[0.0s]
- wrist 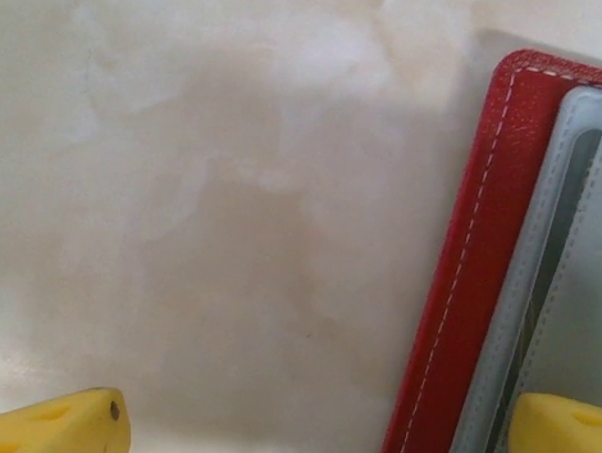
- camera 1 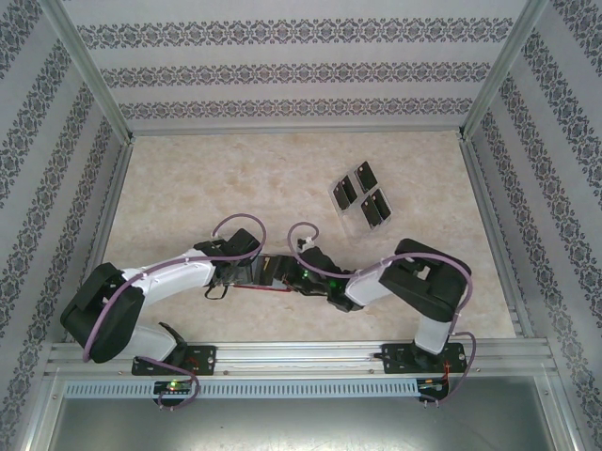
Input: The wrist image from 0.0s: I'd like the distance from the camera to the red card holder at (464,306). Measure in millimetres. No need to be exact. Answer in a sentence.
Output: It's roughly 94 mm from the lens.
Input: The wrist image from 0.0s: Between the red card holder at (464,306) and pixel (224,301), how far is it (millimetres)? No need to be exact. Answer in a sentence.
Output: That's roughly 48 mm.
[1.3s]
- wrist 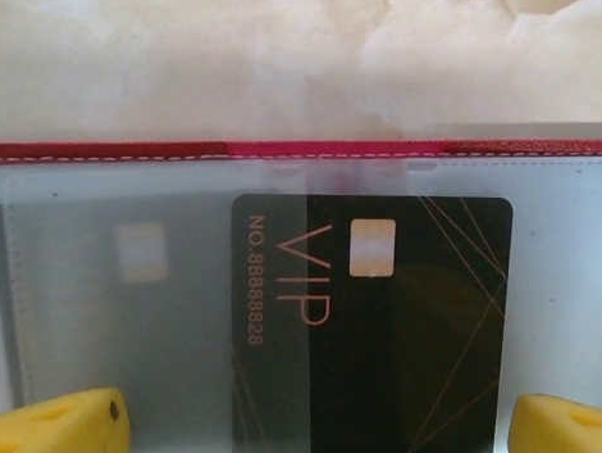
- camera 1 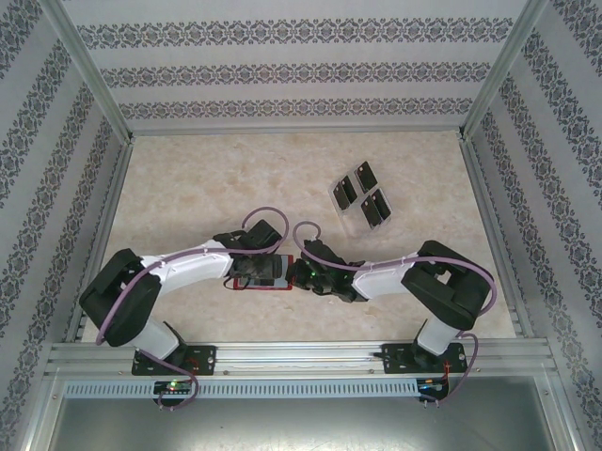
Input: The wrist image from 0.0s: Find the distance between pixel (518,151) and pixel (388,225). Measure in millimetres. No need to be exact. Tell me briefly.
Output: Around 28 mm.
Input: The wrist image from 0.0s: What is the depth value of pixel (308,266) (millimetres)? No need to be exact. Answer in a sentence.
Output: I'd estimate 103 mm.
